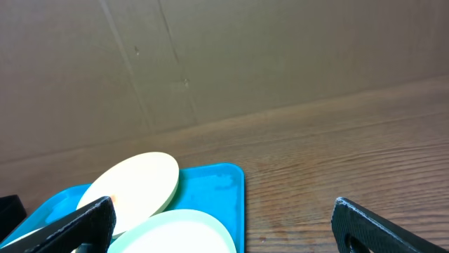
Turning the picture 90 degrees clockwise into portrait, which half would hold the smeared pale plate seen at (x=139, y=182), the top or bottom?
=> top
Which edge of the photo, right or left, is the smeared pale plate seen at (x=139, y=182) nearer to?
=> left
